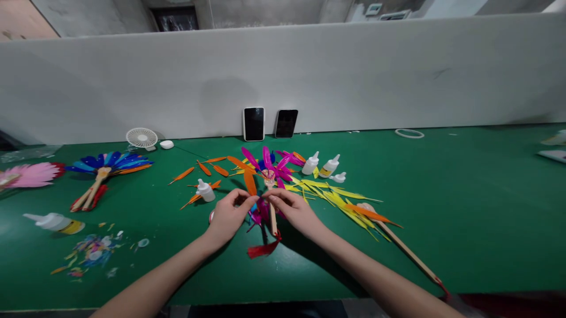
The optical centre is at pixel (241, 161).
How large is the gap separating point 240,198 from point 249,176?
0.064 m

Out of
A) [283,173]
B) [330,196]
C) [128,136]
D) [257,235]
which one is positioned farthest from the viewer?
[128,136]

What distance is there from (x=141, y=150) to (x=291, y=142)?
606mm

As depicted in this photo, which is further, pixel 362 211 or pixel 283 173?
pixel 283 173

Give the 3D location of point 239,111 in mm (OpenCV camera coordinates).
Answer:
(-7, -242, 522)

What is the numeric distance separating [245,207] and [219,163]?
27.0 cm

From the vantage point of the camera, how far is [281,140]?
58.7cm

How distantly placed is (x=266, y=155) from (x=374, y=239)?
11.50 inches

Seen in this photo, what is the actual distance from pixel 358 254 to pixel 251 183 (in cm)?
20.1

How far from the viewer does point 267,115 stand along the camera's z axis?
546mm

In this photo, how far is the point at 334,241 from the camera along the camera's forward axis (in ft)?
0.676

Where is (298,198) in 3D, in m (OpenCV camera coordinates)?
(0.100, 0.088, 0.249)

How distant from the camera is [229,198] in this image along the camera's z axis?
241mm

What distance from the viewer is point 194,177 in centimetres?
42.5

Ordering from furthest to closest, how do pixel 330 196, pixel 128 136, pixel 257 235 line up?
pixel 128 136 > pixel 330 196 > pixel 257 235

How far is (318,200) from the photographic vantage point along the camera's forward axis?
0.339 metres

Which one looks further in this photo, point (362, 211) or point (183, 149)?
point (183, 149)

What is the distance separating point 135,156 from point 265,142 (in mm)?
480

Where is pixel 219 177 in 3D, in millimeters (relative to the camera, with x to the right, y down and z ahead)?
(-65, 66, 418)

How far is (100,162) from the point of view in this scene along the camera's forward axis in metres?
0.454

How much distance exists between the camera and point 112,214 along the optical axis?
33.9 centimetres

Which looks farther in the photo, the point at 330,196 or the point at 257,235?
the point at 330,196

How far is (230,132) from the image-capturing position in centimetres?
58.7
